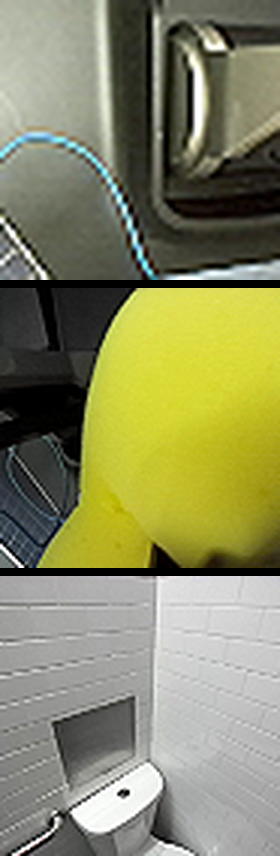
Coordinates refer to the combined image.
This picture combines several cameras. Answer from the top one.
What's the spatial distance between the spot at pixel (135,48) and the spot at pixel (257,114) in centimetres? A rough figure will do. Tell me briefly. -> approx 13 cm
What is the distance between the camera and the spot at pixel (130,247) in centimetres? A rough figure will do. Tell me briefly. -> Close to 39 cm.
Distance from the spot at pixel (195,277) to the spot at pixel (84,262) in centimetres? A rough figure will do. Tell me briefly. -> About 11 cm.
